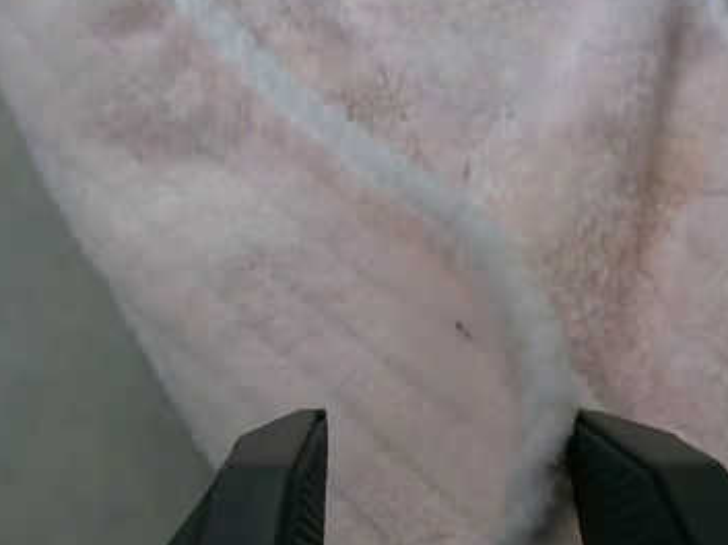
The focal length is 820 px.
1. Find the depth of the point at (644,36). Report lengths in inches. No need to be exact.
7 inches
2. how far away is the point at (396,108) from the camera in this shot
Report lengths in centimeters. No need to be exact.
16 centimeters
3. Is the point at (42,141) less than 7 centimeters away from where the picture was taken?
No
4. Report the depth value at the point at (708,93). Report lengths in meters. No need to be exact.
0.16 meters
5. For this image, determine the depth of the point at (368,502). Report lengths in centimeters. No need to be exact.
12 centimeters
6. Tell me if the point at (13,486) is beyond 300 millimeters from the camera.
No
